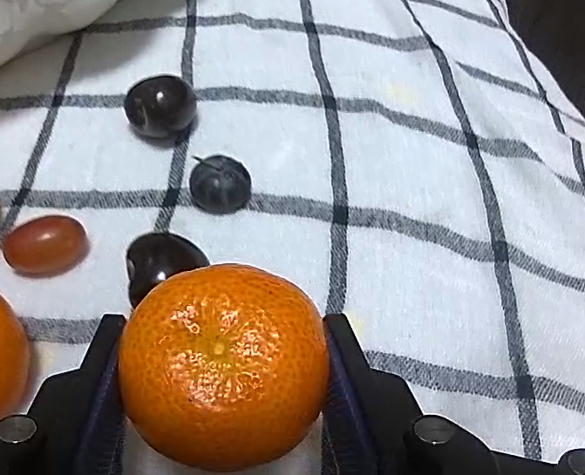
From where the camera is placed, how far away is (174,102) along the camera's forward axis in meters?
0.19

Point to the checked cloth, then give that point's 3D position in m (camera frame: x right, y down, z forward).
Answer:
(434, 211), at (0.052, -0.009, 0.190)

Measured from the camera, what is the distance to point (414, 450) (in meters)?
0.08

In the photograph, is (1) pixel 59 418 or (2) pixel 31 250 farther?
(2) pixel 31 250

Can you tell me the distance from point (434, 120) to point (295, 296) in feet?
0.45

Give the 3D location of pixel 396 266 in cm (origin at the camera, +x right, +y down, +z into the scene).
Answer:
(3.5, 1.0, 17.9)

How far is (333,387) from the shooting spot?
0.10 meters

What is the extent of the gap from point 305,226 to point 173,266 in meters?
0.05

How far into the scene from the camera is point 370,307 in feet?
0.56

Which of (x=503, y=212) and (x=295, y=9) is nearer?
(x=503, y=212)

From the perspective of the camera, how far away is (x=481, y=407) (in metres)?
0.15

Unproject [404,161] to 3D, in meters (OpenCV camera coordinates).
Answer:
(0.043, -0.028, 0.202)

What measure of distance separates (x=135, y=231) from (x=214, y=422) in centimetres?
10.7

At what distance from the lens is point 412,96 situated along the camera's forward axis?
22.0 cm

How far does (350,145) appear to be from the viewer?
205mm

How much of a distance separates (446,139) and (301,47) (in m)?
0.08

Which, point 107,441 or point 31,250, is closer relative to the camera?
point 107,441

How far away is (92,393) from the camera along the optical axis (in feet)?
0.28
